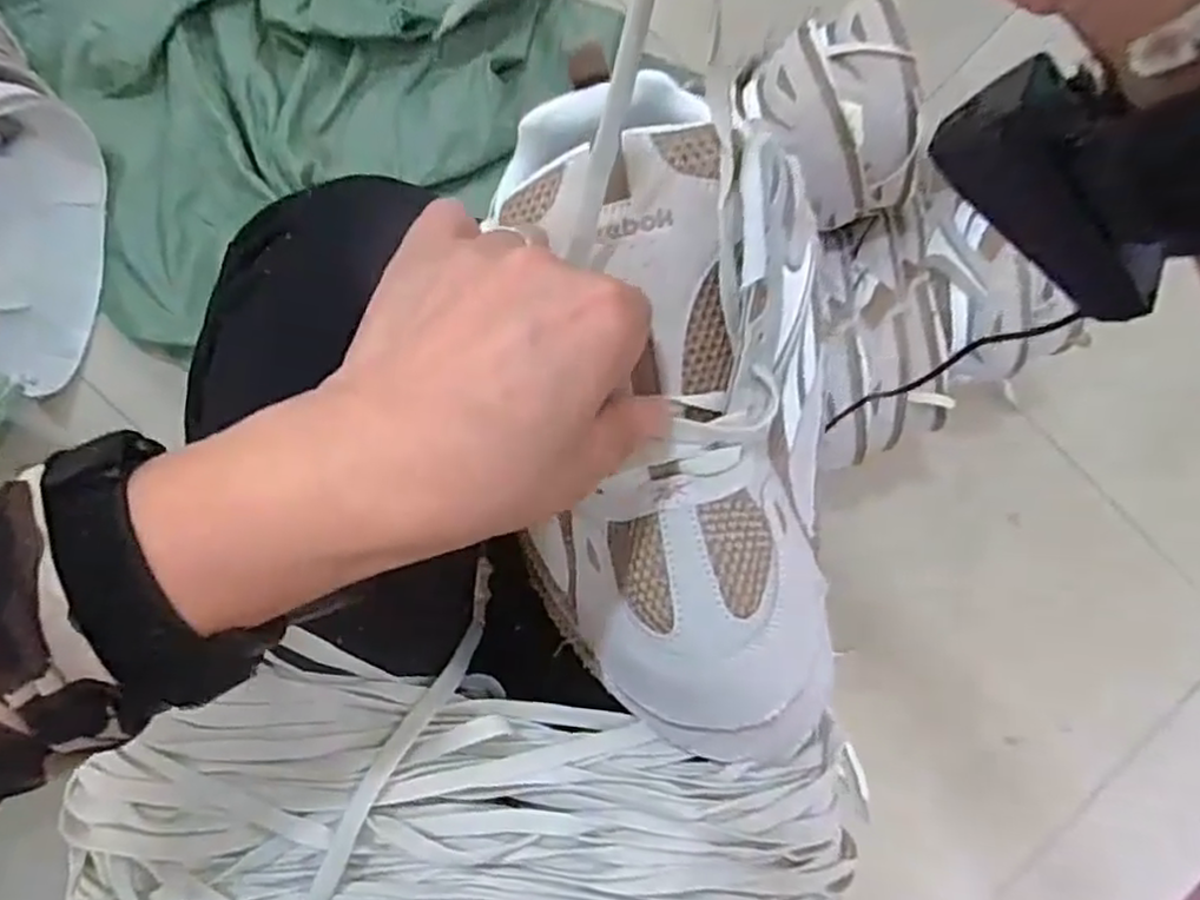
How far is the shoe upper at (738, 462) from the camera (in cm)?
29.6
